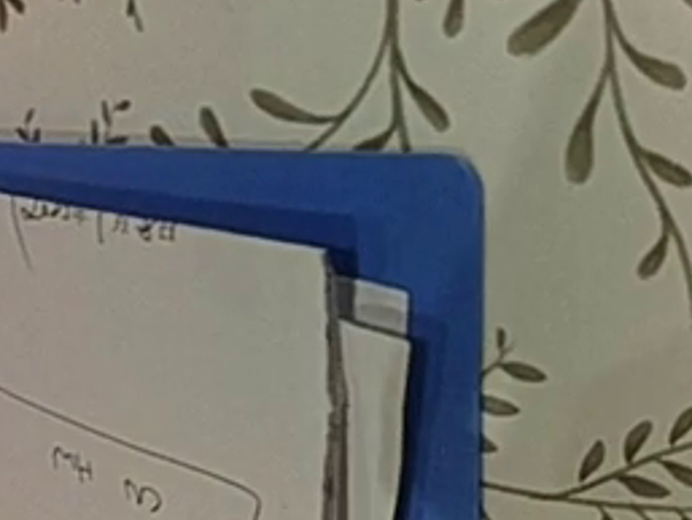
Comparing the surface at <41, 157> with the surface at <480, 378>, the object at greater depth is the surface at <41, 157>.
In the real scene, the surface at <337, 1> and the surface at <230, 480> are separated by 7.2 cm, point to point.
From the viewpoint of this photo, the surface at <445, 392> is 11.7 cm away.
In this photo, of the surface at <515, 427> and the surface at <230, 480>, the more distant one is the surface at <230, 480>.
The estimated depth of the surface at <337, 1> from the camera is 11.6 cm.
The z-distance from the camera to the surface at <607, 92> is 9.9 cm.
